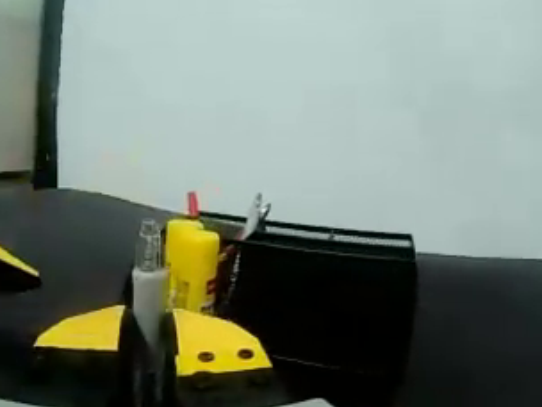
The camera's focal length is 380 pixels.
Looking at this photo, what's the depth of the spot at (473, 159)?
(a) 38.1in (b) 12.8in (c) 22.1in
(c) 22.1in
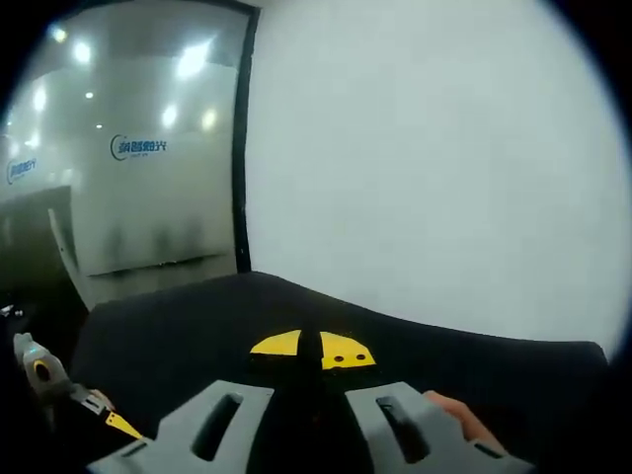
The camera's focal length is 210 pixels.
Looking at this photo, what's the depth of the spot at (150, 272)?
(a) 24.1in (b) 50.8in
(a) 24.1in
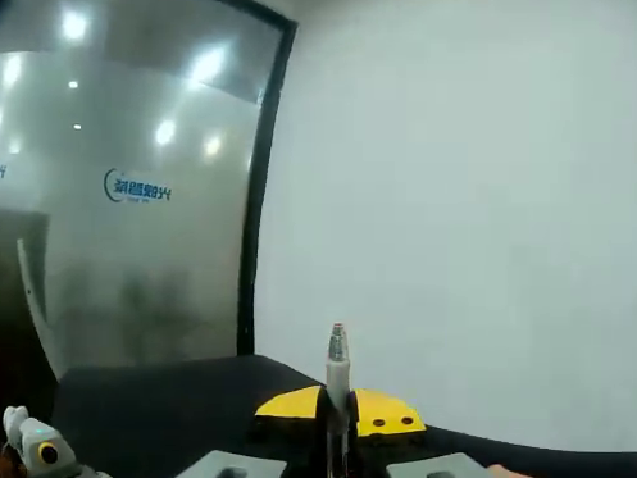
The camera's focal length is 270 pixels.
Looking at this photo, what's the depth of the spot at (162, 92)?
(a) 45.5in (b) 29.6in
(b) 29.6in
